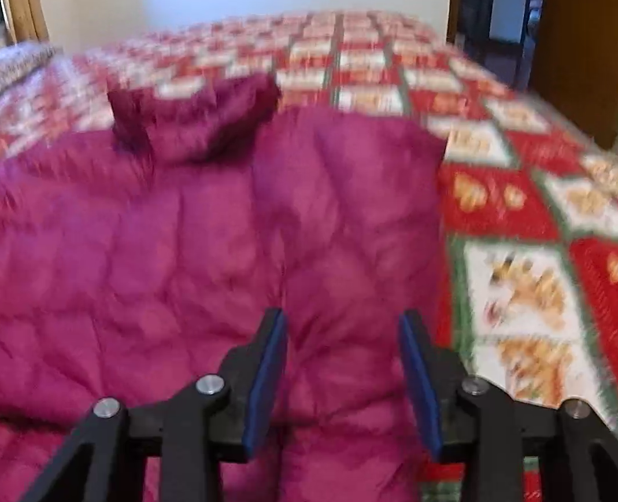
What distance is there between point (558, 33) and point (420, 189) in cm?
247.6

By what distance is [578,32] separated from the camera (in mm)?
1339

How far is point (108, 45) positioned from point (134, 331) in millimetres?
1424

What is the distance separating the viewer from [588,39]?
4.195 ft

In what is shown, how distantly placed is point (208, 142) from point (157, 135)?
9.1 centimetres

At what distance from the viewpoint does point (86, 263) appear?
0.21 metres

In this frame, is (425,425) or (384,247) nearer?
(425,425)

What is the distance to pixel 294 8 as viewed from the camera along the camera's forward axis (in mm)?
1674

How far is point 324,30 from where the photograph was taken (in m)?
0.73

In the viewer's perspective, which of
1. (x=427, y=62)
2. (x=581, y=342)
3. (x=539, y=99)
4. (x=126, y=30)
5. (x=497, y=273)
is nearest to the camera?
(x=581, y=342)

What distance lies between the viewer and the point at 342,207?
18.9cm

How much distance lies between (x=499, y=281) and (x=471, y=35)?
390.0 centimetres

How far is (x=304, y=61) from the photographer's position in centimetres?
53.5

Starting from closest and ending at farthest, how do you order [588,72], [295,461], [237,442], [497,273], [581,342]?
[237,442]
[295,461]
[581,342]
[497,273]
[588,72]

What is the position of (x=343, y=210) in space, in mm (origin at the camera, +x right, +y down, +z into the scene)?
(19, -22, 188)

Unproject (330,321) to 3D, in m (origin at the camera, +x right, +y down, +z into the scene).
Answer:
(0.009, 0.030, 0.147)

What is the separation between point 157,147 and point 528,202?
32.6 cm

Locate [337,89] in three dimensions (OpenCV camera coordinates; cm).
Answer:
(3.5, -21.2, 42.8)

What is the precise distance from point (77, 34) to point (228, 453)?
2.56 metres

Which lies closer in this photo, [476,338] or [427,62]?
[476,338]

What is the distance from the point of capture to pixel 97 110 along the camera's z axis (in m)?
0.46

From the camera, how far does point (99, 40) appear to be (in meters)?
1.68

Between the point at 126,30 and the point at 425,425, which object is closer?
the point at 425,425
